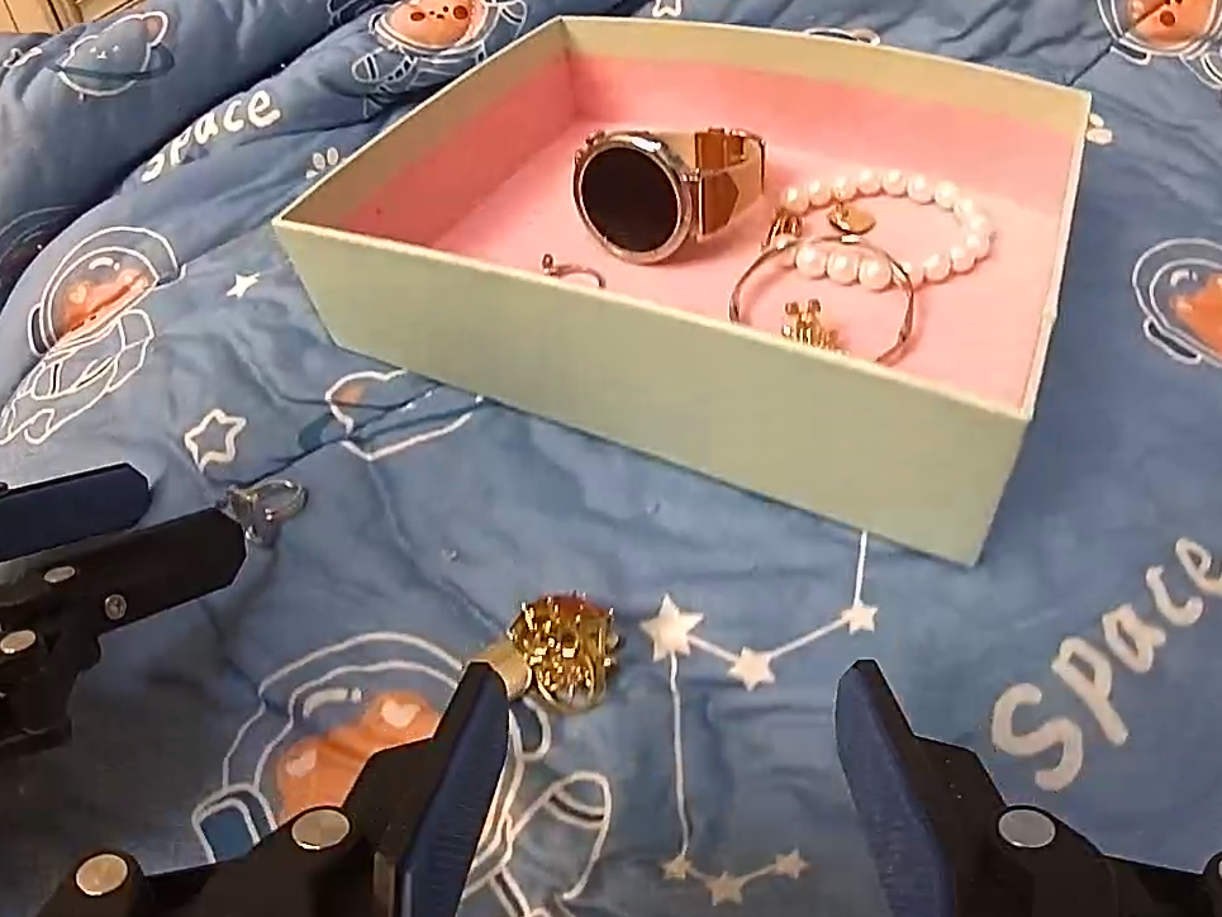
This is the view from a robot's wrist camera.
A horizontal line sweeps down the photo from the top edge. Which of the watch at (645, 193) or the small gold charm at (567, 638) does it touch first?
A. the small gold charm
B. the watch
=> B. the watch
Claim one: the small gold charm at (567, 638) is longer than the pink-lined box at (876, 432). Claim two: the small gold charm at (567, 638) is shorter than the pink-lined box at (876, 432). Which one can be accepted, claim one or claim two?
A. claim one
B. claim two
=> B. claim two
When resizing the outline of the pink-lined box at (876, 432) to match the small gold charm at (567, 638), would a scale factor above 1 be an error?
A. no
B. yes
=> B. yes
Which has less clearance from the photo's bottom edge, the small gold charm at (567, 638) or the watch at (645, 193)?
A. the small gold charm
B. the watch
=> A. the small gold charm
